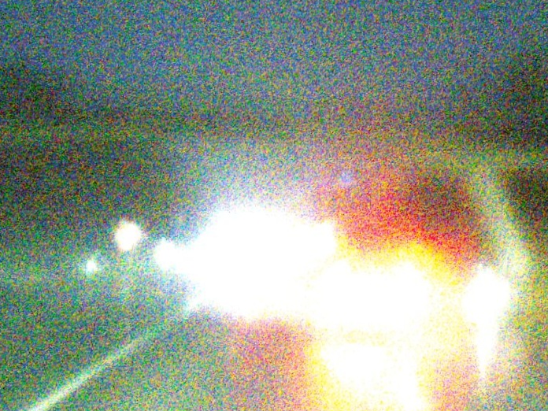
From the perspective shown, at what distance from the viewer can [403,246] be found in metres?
21.6

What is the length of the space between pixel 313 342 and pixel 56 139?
88.1 feet

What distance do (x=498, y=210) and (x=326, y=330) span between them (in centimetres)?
2636

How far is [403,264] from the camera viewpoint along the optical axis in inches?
847

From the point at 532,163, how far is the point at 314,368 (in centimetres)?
2704

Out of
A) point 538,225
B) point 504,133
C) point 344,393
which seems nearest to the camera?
point 344,393

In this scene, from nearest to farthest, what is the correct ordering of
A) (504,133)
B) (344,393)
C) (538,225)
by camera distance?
(344,393) → (504,133) → (538,225)

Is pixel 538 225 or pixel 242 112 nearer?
pixel 242 112

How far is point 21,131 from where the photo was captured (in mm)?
46588

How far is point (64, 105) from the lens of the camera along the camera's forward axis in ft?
147

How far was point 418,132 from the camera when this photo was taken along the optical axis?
44.6 m

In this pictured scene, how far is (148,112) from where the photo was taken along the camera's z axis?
44.8 m

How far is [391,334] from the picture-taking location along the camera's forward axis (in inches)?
845

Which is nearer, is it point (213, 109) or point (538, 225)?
point (213, 109)

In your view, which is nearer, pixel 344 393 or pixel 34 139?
pixel 344 393

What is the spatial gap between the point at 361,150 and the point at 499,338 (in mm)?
12508

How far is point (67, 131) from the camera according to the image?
46245mm

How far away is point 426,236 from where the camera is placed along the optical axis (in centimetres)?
2144

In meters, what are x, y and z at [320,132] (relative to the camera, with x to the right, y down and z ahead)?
(1.64, -2.44, 44.67)

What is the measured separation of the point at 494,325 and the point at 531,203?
21653 millimetres

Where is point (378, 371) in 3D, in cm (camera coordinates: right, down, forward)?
(176, 266, 2133)

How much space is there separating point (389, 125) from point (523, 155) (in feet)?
17.9

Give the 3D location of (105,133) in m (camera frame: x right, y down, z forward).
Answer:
(-6.11, -2.49, 46.50)
